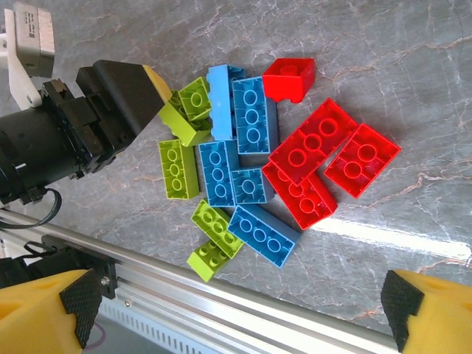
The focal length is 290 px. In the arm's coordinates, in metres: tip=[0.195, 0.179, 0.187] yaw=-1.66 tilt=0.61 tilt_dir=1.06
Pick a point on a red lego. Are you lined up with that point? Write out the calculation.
Red lego: at (367, 153)
Going straight down, the gripper lands at: (346, 184)
Offset right in the image ≈ 0.013 m
Offset up in the image ≈ 0.024 m
Image right, in the arm's axes = (cos(yaw), sin(yaw)) = (cos(-1.66), sin(-1.66)) = (-0.089, -0.996)
Image up, in the arm's axes = (-sin(yaw), cos(yaw)) = (0.996, -0.089)
Move = offset right · image right + offset up · image up = 0.013 · (-0.089, -0.996) + 0.024 · (0.996, -0.089) = (0.023, -0.015) m
Goal = tip + move = (0.195, 0.179) + (0.023, -0.015) = (0.218, 0.164) m
Distance to move = √(0.023² + (-0.015)²) = 0.027 m
Lined up (within 0.02 m)? 0.027 ≥ 0.02, so no
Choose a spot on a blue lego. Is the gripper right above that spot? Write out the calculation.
Blue lego: at (220, 75)
Going straight down, the gripper lands at: (346, 184)
Offset right in the image ≈ -0.107 m
Offset up in the image ≈ 0.084 m
Image right, in the arm's axes = (cos(yaw), sin(yaw)) = (cos(-1.66), sin(-1.66)) = (-0.089, -0.996)
Image up, in the arm's axes = (-sin(yaw), cos(yaw)) = (0.996, -0.089)
Move = offset right · image right + offset up · image up = -0.107 · (-0.089, -0.996) + 0.084 · (0.996, -0.089) = (0.093, 0.099) m
Goal = tip + move = (0.195, 0.179) + (0.093, 0.099) = (0.288, 0.278) m
Distance to move = √(0.093² + 0.099²) = 0.136 m
Lined up (within 0.02 m)? 0.136 ≥ 0.02, so no
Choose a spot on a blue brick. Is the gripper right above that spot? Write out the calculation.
Blue brick: at (259, 230)
Going straight down, the gripper lands at: (346, 184)
Offset right in the image ≈ -0.073 m
Offset up in the image ≈ -0.054 m
Image right, in the arm's axes = (cos(yaw), sin(yaw)) = (cos(-1.66), sin(-1.66)) = (-0.089, -0.996)
Image up, in the arm's axes = (-sin(yaw), cos(yaw)) = (0.996, -0.089)
Move = offset right · image right + offset up · image up = -0.073 · (-0.089, -0.996) + (-0.054) · (0.996, -0.089) = (-0.047, 0.078) m
Goal = tip + move = (0.195, 0.179) + (-0.047, 0.078) = (0.148, 0.257) m
Distance to move = √((-0.047)² + 0.078²) = 0.091 m
Lined up (within 0.02 m)? 0.091 ≥ 0.02, so no
